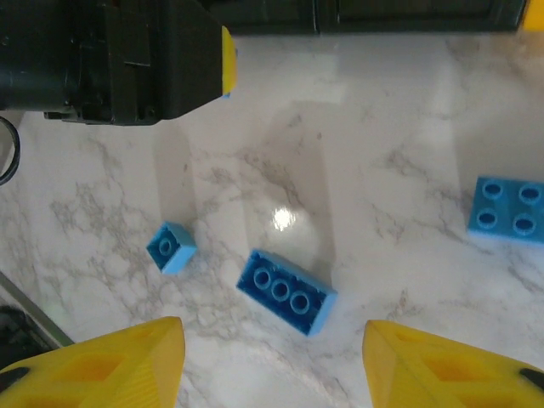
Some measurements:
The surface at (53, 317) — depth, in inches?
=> Around 14.7 in
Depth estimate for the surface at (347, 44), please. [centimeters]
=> Around 26.0 cm
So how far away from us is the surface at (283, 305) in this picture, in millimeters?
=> Around 224 mm
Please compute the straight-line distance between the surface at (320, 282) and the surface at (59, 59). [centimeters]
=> Around 18.6 cm
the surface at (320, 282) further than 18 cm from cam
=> Yep
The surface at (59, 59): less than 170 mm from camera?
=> Yep
